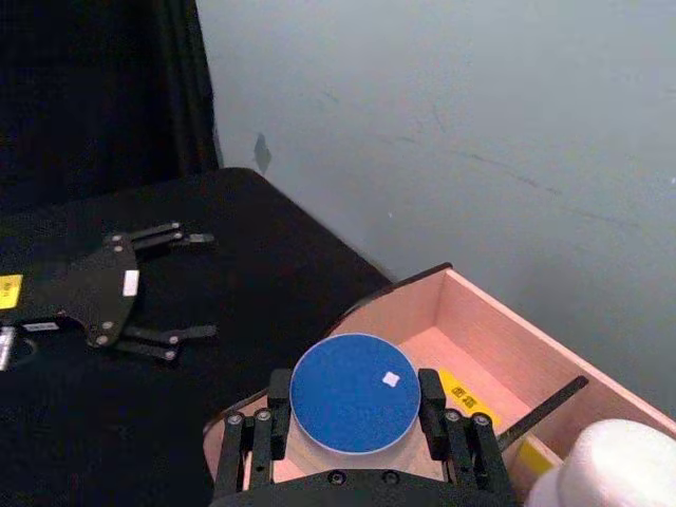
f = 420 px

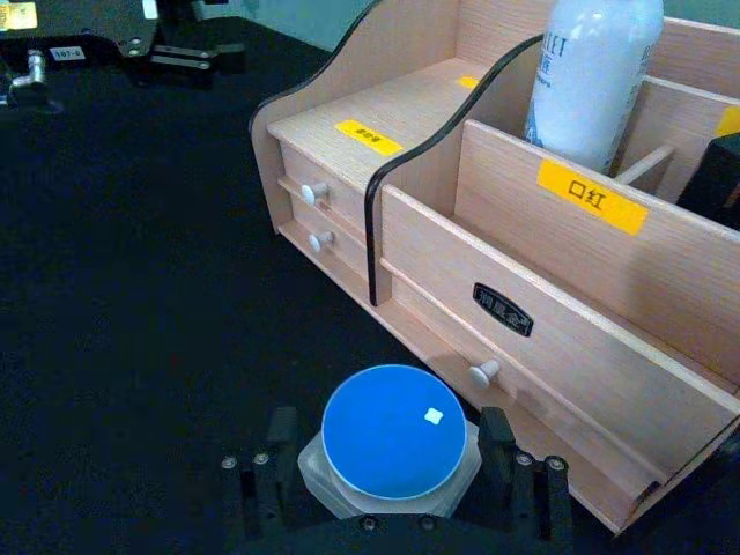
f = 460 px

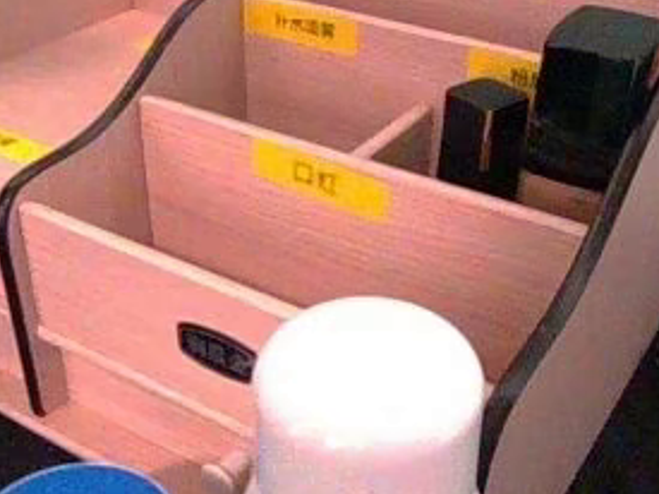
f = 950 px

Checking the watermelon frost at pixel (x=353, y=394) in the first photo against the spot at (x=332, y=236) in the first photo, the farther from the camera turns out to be the spot at (x=332, y=236) in the first photo.
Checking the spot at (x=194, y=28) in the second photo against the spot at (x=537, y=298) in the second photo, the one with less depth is the spot at (x=537, y=298) in the second photo.
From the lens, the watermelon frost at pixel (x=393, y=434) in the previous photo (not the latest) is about 17cm away.
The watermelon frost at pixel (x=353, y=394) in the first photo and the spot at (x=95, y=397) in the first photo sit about 31cm from each other.
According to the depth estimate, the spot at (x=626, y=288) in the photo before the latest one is 20cm from the camera.
